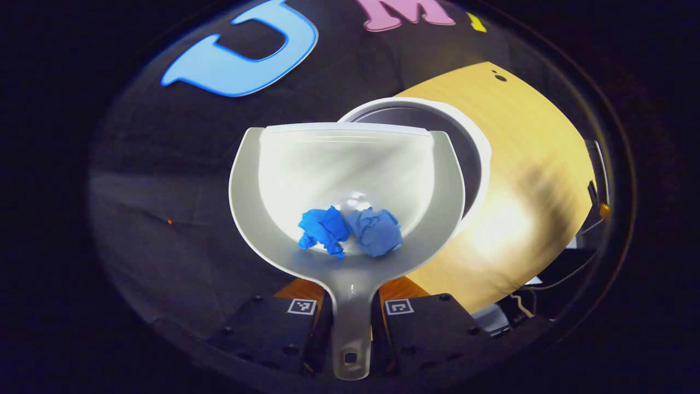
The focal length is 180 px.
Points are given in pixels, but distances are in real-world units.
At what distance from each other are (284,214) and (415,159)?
124mm

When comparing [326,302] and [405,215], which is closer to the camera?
[326,302]

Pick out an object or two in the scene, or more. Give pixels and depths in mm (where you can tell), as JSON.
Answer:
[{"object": "rigid plastic dustpan", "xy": [284, 219], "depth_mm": 138}, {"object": "garbage bin", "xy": [475, 148]}]

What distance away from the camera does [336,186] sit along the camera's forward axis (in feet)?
0.464

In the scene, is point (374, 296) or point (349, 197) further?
point (349, 197)

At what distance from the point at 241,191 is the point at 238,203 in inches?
0.45

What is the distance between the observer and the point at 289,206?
0.139m

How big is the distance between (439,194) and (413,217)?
0.032 metres

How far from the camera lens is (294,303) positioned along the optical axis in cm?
7.2

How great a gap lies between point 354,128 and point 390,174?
2.06 inches

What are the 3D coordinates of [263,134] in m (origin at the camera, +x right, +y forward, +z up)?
(-0.078, 0.135, 0.068)

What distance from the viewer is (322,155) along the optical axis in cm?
13.8

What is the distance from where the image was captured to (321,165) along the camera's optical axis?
139 millimetres

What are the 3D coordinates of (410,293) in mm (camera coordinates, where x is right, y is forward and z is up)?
(38, 88, -65)

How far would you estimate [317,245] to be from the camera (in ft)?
0.454

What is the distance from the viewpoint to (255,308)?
0.203 ft

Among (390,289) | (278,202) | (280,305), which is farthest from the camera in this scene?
(278,202)

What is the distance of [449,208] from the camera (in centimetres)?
12.1
